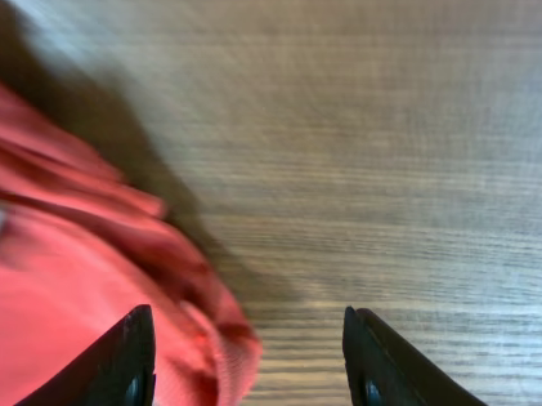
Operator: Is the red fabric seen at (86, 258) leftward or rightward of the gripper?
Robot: left
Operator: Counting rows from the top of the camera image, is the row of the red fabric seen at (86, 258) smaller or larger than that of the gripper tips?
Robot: smaller
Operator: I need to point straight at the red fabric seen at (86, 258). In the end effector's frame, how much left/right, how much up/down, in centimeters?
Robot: left 6.3 cm, down 2.1 cm
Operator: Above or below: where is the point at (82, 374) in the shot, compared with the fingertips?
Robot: below
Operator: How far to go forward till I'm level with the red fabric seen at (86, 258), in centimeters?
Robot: about 5.3 cm
